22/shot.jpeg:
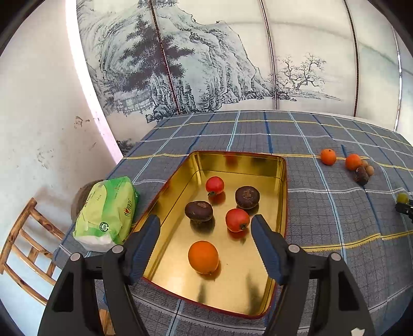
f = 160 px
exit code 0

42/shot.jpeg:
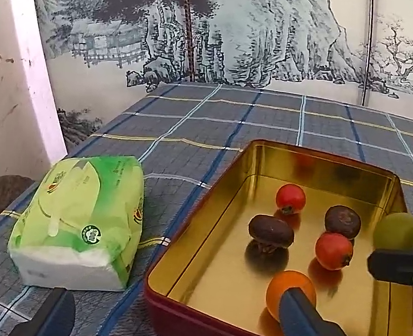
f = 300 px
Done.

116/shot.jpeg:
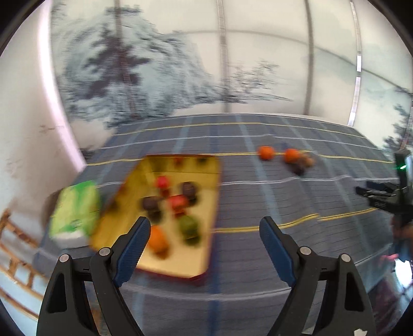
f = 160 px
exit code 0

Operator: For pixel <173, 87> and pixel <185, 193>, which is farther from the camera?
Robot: pixel <173, 87>
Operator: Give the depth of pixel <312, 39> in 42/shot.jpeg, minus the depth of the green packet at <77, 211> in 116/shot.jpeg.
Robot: 0.522 m
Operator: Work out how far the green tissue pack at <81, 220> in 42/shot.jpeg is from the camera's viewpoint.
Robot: 0.222 m
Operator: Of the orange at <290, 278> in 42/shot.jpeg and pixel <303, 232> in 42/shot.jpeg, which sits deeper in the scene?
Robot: pixel <303, 232> in 42/shot.jpeg
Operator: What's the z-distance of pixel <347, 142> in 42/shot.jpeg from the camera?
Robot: 0.475 m
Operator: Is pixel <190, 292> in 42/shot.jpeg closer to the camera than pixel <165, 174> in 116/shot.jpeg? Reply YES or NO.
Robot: YES
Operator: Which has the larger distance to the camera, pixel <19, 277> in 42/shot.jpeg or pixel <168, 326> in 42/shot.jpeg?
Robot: pixel <19, 277> in 42/shot.jpeg
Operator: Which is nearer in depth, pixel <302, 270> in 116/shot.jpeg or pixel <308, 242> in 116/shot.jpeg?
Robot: pixel <302, 270> in 116/shot.jpeg
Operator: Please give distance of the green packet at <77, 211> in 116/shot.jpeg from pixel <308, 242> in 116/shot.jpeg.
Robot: 0.403 m
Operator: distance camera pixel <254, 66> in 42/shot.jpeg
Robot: 0.808 m
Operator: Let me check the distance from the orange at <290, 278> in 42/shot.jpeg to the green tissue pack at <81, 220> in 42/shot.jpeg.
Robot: 0.163 m
